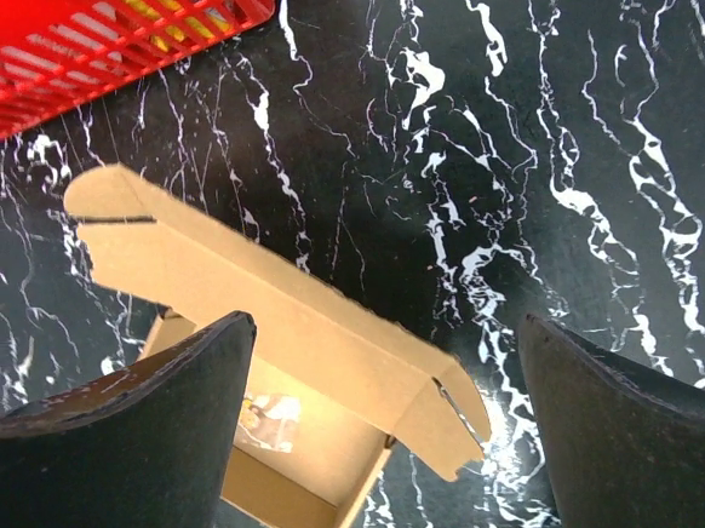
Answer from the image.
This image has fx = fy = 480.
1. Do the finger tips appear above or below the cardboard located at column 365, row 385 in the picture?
In the picture, the finger tips are above the cardboard located at column 365, row 385.
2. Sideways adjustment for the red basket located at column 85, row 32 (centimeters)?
From here, 17.8 cm to the left.
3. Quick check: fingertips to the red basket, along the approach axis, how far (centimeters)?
It's 20.2 cm.
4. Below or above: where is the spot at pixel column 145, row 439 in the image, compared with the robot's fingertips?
In the image, the spot at pixel column 145, row 439 is below the robot's fingertips.
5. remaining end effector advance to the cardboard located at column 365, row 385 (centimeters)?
Roughly 4.4 cm.
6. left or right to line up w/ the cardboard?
Easy: left.
